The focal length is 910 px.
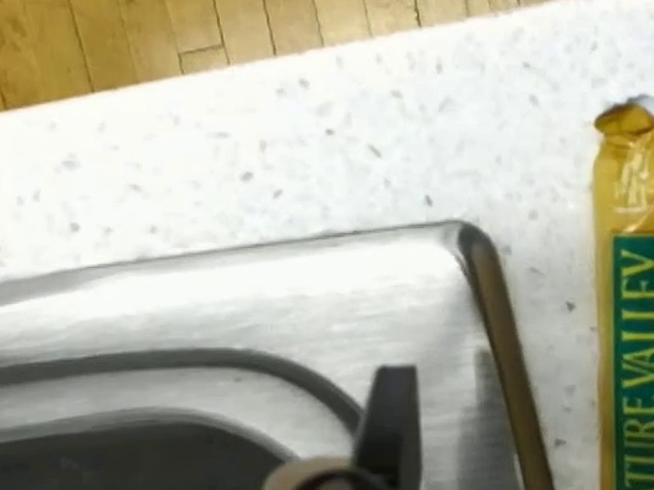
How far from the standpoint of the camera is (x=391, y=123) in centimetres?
20.5

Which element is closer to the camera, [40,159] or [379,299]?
[379,299]

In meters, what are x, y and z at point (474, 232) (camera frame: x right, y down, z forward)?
(0.033, -0.003, 0.202)

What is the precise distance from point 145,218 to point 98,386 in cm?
4.6

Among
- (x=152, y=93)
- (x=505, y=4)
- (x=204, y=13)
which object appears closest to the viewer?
(x=152, y=93)

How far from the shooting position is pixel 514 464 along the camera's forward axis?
207 mm

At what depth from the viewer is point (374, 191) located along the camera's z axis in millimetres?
209

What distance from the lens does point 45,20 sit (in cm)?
118.1

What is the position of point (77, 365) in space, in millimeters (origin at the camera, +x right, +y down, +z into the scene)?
(-60, 30, 236)

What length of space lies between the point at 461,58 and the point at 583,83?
27mm

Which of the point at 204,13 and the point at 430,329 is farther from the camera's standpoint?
the point at 204,13

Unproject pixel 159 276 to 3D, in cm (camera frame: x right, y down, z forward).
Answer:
(-3.9, 0.8, 22.5)

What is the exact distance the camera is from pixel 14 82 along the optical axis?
3.952 feet

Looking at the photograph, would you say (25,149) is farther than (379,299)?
Yes

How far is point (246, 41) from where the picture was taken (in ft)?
3.65

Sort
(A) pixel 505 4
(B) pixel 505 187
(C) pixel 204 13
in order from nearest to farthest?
(B) pixel 505 187 < (A) pixel 505 4 < (C) pixel 204 13

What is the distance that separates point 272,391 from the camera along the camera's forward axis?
225 millimetres

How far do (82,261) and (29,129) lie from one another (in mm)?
33

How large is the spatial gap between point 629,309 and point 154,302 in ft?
0.37

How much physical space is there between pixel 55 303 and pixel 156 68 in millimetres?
953

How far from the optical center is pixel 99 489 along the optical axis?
0.38 metres

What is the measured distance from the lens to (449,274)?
0.664 feet
